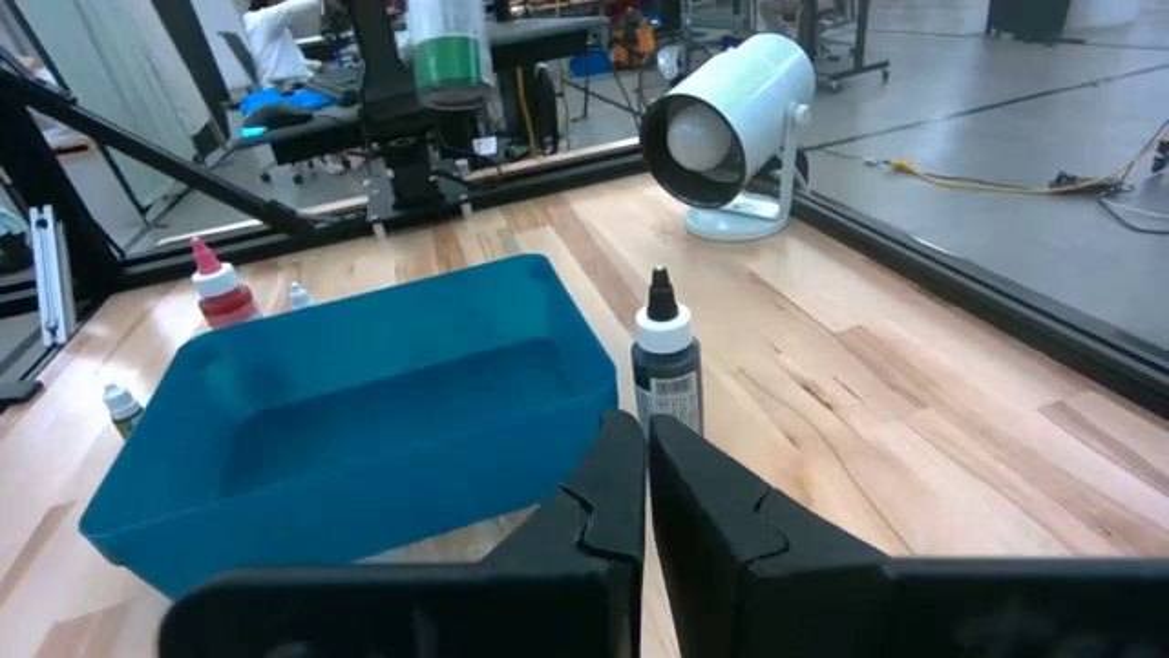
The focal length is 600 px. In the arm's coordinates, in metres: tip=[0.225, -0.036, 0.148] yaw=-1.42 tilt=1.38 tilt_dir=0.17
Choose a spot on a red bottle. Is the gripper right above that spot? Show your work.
Red bottle: pixel (229, 307)
Where the gripper would land: below the image
Offset right in the image: about -0.279 m
Offset up in the image: about 0.286 m
Image right, in the arm's axes = (cos(yaw), sin(yaw)) = (cos(-1.42), sin(-1.42)) = (0.150, -0.989)
Image up, in the arm's axes = (-sin(yaw), cos(yaw)) = (0.989, 0.150)
Move = offset right * image right + offset up * image up = -0.279 * (0.150, -0.989) + 0.286 * (0.989, 0.150) = (0.241, 0.319) m
Target = tip + move = (0.225, -0.036) + (0.241, 0.319) = (0.466, 0.283) m
Length of the move = sqrt(0.241^2 + 0.319^2) = 0.400 m
Lined up (within 0.02 m)? 0.400 >= 0.02, so no
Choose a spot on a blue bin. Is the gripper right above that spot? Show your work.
Blue bin: pixel (362, 421)
Where the gripper would land: below the image
Offset right in the image: about -0.181 m
Offset up in the image: about 0.231 m
Image right, in the arm's axes = (cos(yaw), sin(yaw)) = (cos(-1.42), sin(-1.42)) = (0.150, -0.989)
Image up, in the arm's axes = (-sin(yaw), cos(yaw)) = (0.989, 0.150)
Move = offset right * image right + offset up * image up = -0.181 * (0.150, -0.989) + 0.231 * (0.989, 0.150) = (0.201, 0.214) m
Target = tip + move = (0.225, -0.036) + (0.201, 0.214) = (0.426, 0.178) m
Length of the move = sqrt(0.201^2 + 0.214^2) = 0.294 m
Lined up (within 0.02 m)? 0.294 >= 0.02, so no
